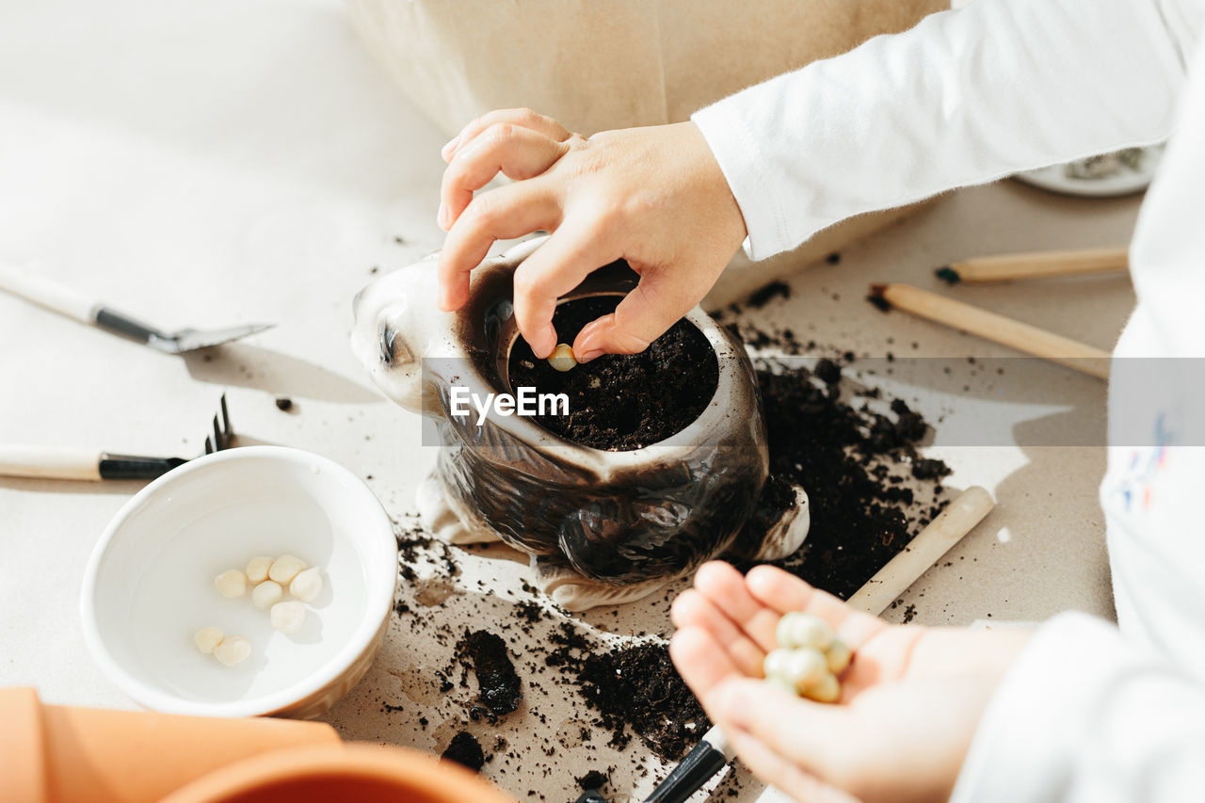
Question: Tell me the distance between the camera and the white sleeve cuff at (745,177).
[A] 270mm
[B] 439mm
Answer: B

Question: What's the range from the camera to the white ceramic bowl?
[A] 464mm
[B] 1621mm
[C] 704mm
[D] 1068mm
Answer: A

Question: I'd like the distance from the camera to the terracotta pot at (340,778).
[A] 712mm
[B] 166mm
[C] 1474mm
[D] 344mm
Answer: D

